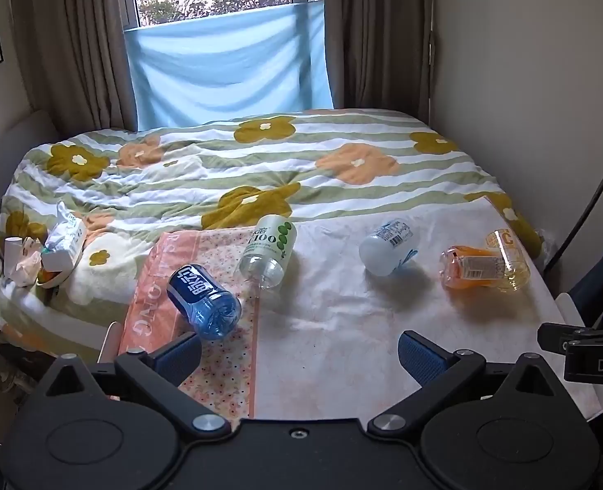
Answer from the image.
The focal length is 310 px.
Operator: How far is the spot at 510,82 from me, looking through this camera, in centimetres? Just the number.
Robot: 77.4
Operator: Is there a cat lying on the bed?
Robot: No, there is no cat on the bed.
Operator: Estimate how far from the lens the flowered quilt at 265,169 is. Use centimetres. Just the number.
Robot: 100.0
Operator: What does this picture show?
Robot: A black two-jawed gripper is in front of a cloth-covered surface with several plastic bottles lying on it, beside a bed with a flowered cover.
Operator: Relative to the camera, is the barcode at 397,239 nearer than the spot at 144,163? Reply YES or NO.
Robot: YES
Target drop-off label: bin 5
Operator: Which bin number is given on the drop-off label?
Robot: The drop-off label gives bin 5.
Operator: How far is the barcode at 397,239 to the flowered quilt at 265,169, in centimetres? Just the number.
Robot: 71.2
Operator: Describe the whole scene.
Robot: Four plastic bottles lie on a pale cloth with a pinkish patterned section, with a black gripper in the foreground. Behind them is a bed with a striped, flowered cover. At the back, a light blue cloth hangs over a window between dark curtains.
